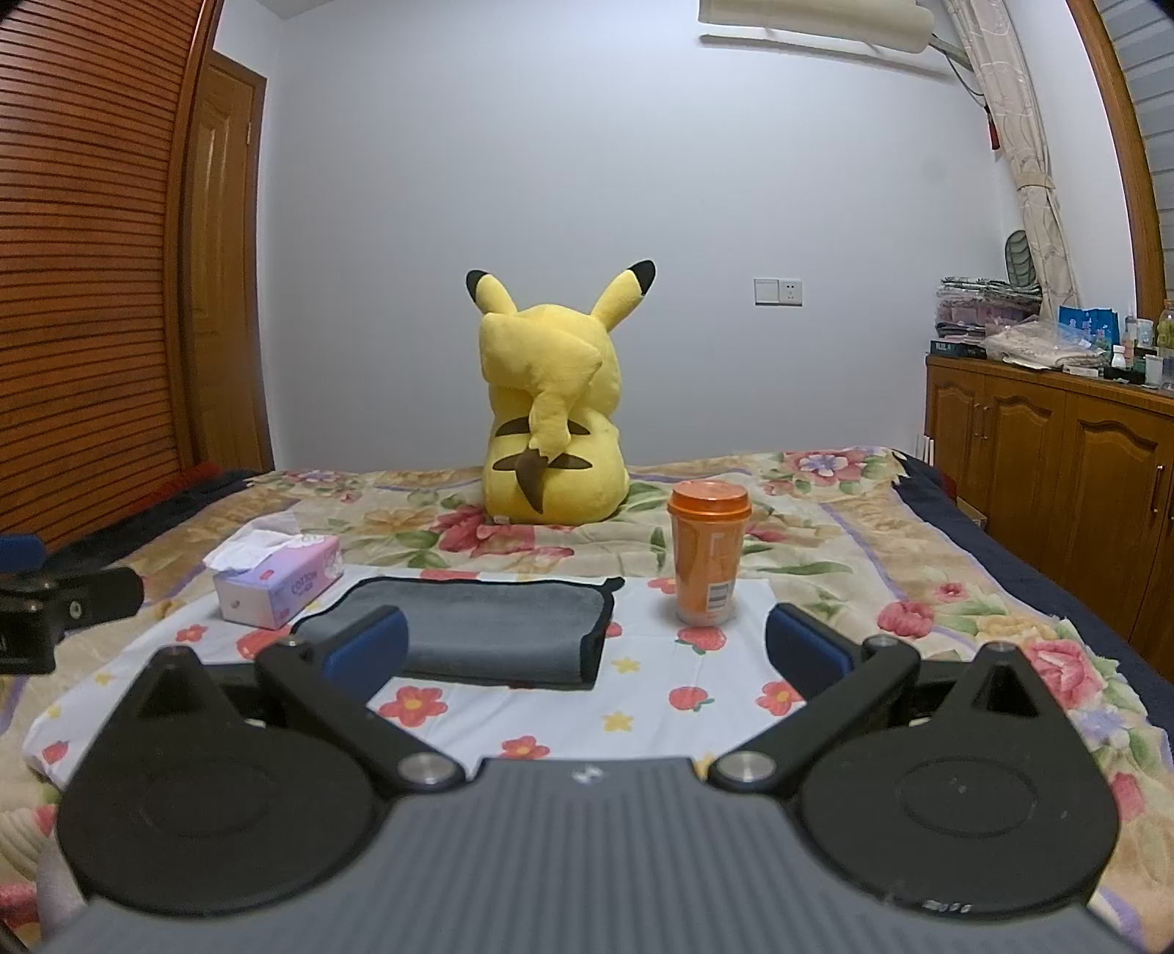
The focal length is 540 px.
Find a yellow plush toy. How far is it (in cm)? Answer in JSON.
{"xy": [548, 359], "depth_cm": 79.5}
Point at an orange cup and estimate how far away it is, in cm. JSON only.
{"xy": [711, 511], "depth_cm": 49.1}
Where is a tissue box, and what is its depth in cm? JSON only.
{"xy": [263, 597], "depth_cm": 49.4}
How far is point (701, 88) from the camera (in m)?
1.532
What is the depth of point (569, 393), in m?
0.807
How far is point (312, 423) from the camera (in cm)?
195.2
